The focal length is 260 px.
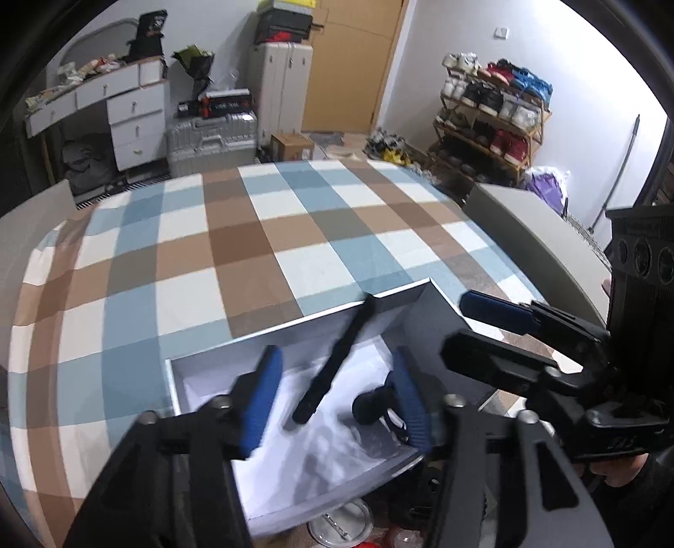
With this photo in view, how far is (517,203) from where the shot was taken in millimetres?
425

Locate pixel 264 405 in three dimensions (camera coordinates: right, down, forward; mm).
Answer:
(-27, 43, 85)

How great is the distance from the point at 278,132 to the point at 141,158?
848 mm

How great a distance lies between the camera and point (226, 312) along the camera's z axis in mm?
209

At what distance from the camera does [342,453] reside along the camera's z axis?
0.150 m

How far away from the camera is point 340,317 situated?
0.160 m

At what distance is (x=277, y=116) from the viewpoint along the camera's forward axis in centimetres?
124.5

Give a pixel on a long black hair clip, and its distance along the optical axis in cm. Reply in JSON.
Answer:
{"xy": [337, 358], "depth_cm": 15.7}

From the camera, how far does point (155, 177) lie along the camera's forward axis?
1155mm

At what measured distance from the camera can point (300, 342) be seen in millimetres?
159

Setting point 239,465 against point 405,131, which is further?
point 405,131

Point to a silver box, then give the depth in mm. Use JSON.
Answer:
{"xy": [295, 325], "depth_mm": 142}

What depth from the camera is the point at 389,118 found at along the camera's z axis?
2002 mm

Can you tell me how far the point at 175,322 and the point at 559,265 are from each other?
518 millimetres

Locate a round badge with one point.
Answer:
(341,523)

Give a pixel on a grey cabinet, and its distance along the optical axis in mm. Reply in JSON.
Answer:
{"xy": [535, 228], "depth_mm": 365}

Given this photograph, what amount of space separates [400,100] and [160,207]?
91.18 inches

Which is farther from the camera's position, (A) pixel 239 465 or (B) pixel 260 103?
(B) pixel 260 103

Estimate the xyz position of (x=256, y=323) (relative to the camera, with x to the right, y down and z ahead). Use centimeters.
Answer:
(-6.8, 2.9, 20.8)

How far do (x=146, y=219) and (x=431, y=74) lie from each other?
219.9 centimetres

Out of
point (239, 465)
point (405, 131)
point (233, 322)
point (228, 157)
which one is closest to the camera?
point (239, 465)
